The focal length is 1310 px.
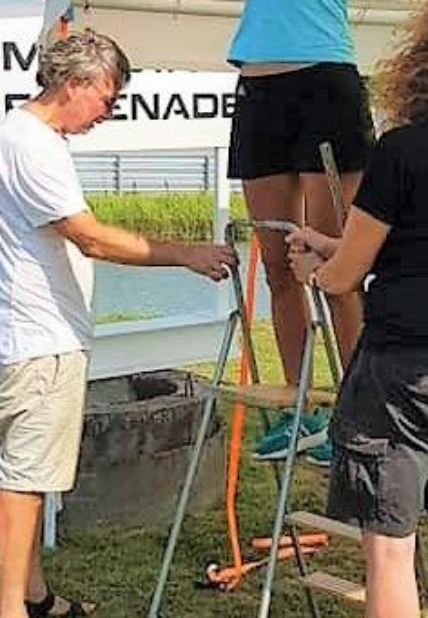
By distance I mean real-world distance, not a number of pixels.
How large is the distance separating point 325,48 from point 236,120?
37cm

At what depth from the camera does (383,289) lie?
2912 mm

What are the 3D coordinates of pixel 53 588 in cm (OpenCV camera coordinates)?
(-51, 89, 430)

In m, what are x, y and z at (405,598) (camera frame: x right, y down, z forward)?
(0.42, 0.64, 2.94)

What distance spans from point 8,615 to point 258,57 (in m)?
1.71

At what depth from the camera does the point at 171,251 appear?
3.60 m

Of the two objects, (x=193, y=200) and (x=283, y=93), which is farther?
(x=193, y=200)

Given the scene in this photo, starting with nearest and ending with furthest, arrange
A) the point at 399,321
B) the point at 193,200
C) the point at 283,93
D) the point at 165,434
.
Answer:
the point at 399,321
the point at 283,93
the point at 165,434
the point at 193,200

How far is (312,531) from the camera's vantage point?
15.4 ft

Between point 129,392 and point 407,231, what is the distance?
3112mm

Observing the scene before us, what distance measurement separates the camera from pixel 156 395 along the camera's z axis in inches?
225

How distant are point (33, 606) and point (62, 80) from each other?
1.60 m

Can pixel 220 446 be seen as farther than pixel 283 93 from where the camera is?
Yes

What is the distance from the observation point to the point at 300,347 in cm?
384

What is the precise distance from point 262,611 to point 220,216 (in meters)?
2.77

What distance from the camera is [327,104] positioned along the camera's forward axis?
3.51 metres

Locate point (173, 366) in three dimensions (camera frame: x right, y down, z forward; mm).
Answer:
(-176, 249, 5708)

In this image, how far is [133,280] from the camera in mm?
13859

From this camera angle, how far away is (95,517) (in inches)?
194

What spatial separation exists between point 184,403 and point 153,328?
0.48 metres

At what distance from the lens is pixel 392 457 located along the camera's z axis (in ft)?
9.55

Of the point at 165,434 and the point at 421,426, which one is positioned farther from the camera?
the point at 165,434

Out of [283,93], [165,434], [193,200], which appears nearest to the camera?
[283,93]
